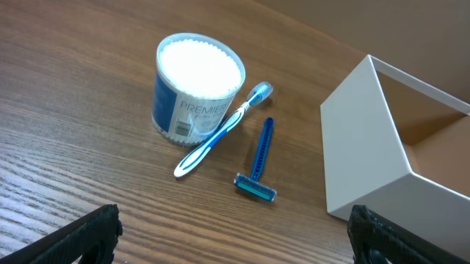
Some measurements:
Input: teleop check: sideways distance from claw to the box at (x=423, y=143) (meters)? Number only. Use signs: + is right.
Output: 0.31
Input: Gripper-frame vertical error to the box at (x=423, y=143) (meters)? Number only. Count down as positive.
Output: 0.11
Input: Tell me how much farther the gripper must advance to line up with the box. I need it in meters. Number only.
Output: 0.27
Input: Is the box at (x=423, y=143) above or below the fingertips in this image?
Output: above
